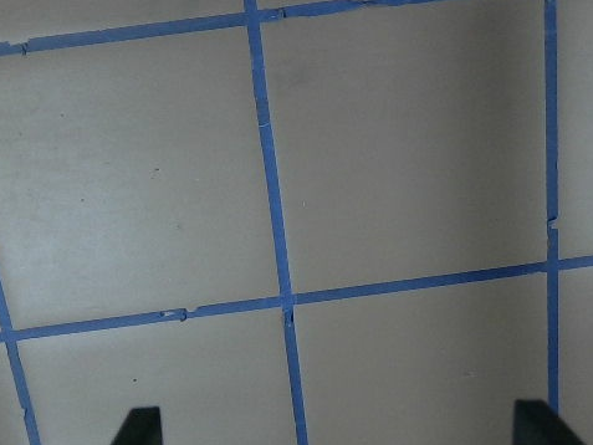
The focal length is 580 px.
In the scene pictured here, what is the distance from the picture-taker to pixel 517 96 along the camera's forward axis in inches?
18.87

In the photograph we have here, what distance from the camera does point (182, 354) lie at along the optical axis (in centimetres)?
52.4

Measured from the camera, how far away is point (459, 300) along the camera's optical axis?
52.4cm

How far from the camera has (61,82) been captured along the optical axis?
1.501 feet

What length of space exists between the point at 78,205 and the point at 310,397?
10.61 inches

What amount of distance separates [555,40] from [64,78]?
39.8 cm

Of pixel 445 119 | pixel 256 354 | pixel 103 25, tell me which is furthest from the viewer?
pixel 256 354

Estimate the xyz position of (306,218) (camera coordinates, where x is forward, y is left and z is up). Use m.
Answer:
(0.497, -0.009, 0.004)

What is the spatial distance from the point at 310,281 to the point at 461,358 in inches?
6.34

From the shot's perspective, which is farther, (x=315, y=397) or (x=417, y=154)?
(x=315, y=397)

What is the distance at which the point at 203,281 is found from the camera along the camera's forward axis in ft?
1.662

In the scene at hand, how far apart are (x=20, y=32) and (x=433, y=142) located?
0.343 metres

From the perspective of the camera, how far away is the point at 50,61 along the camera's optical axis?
17.84 inches

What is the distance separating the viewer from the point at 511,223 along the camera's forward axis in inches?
19.98

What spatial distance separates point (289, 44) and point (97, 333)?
0.301 metres

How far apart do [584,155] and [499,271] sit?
0.123m

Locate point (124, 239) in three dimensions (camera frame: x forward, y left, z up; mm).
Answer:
(493, 147, -14)

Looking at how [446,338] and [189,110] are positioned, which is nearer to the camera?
[189,110]

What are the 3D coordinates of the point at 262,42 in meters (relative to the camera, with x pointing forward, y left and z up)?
(0.458, 0.027, 0.143)

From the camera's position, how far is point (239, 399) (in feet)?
1.766

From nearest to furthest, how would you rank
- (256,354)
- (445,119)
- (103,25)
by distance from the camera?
1. (103,25)
2. (445,119)
3. (256,354)

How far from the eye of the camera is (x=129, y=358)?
0.522 m

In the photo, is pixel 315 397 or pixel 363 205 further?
pixel 315 397
